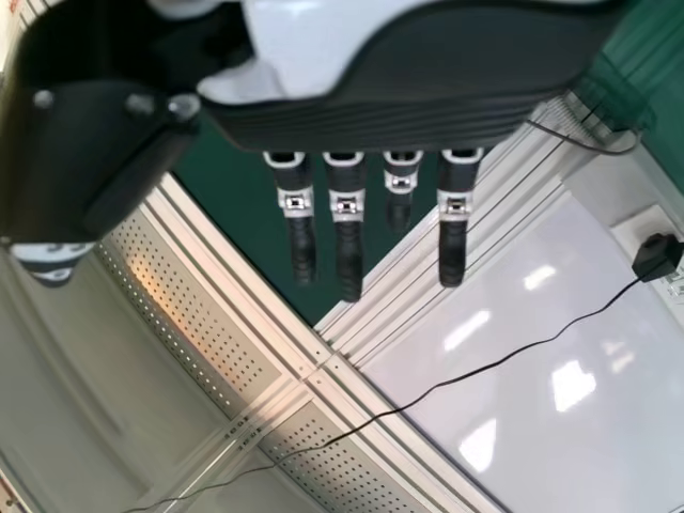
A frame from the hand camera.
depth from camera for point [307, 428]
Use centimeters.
about 83.9 centimeters
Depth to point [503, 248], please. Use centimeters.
about 60.2 centimeters
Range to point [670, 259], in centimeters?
about 39.2 centimeters
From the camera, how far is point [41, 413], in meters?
about 0.596 meters
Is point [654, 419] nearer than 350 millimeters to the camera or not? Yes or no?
no
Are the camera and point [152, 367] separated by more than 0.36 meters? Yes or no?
yes
